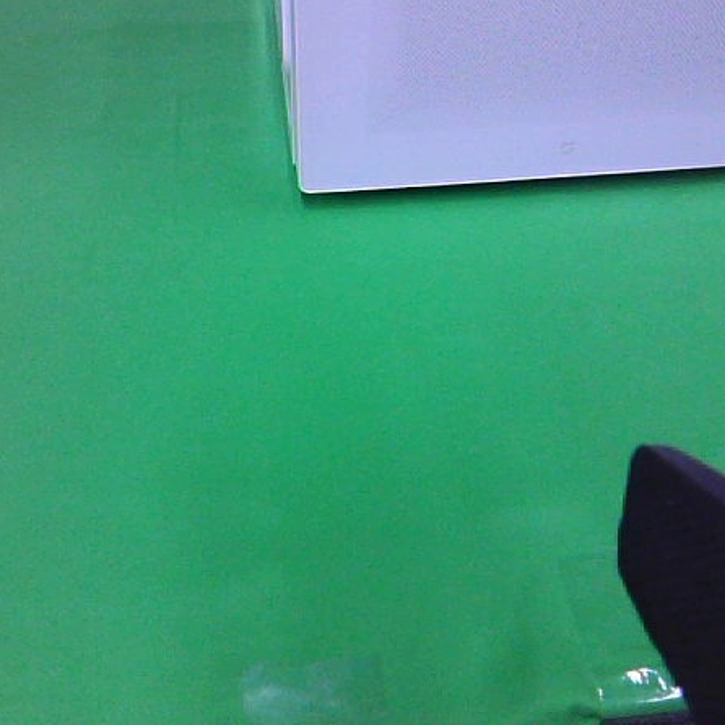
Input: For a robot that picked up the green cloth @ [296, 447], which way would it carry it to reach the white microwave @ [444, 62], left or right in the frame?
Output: Right.
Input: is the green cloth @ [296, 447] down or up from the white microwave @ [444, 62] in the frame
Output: Down.
